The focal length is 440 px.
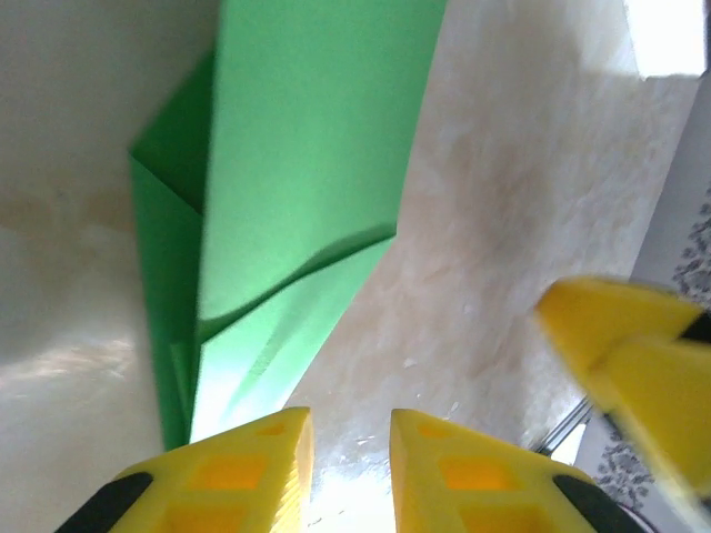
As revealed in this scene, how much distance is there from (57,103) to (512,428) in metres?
0.411

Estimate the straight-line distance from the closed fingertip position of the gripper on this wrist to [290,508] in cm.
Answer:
2.9

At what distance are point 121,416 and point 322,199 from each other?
8.1cm

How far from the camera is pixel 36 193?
8.7 centimetres

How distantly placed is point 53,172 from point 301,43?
6.1cm

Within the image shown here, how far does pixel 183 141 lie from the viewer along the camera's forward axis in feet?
0.342

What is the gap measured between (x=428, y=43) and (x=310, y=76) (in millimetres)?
60

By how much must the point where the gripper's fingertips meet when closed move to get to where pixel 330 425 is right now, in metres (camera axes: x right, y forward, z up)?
(-0.008, 0.093, -0.032)

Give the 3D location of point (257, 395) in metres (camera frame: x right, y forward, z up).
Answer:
(-0.029, 0.137, -0.039)

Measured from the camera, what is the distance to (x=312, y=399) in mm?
172

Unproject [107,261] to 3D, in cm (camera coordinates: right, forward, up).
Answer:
(-5.6, 10.1, 0.2)

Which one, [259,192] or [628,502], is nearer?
[259,192]

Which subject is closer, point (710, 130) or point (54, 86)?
point (54, 86)

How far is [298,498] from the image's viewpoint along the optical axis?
0.074 metres

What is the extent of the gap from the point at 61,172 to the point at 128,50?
1.14 inches

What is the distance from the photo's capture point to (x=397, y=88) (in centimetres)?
14.1

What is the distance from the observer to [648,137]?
407 millimetres

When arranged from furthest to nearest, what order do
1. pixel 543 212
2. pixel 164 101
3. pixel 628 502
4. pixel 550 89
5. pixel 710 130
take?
pixel 628 502
pixel 710 130
pixel 543 212
pixel 550 89
pixel 164 101

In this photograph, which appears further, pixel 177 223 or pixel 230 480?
pixel 177 223

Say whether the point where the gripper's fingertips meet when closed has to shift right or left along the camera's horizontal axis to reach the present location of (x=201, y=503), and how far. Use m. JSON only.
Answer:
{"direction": "left", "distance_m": 0.021}

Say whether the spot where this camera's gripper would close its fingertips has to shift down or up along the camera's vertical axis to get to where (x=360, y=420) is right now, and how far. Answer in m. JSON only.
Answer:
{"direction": "down", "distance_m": 0.035}

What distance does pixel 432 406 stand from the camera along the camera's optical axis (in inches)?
10.03

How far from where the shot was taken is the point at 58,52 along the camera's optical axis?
0.269 ft

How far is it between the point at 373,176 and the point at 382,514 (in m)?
0.205

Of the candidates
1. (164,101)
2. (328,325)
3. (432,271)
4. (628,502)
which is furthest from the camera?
(628,502)

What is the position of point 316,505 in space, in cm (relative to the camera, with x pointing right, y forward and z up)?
(-1.5, 19.9, -10.8)

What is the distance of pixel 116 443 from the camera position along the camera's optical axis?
0.383 feet
